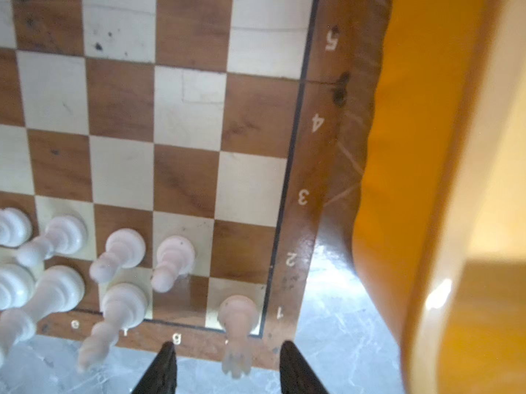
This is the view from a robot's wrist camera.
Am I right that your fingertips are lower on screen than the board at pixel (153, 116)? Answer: Yes.
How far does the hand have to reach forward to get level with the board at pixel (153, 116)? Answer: 3.7 centimetres.
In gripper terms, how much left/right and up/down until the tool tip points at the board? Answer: 2.7 centimetres to the left; 7.7 centimetres up.
